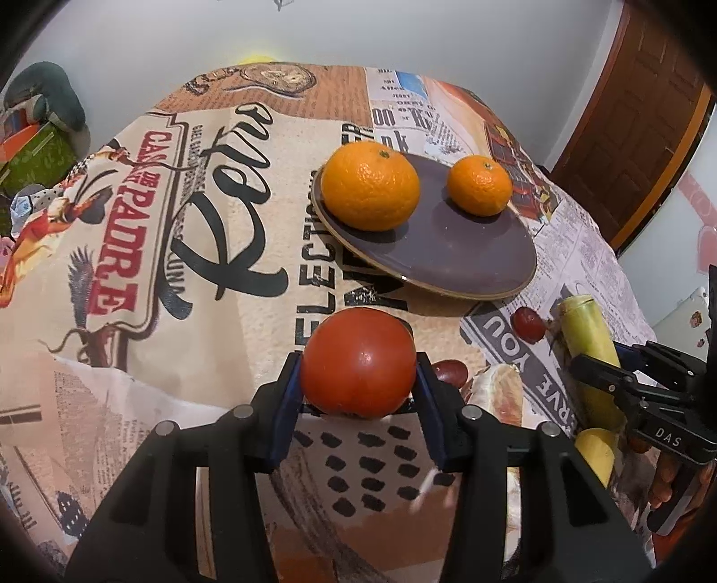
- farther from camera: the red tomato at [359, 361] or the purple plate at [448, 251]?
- the purple plate
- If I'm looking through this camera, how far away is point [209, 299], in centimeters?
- 14.9 cm
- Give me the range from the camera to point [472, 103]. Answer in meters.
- 0.417 m
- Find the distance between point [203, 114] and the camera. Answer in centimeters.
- 25.8 cm
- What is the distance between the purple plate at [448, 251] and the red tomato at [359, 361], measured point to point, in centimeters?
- 13.8 cm
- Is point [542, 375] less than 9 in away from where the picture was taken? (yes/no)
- yes
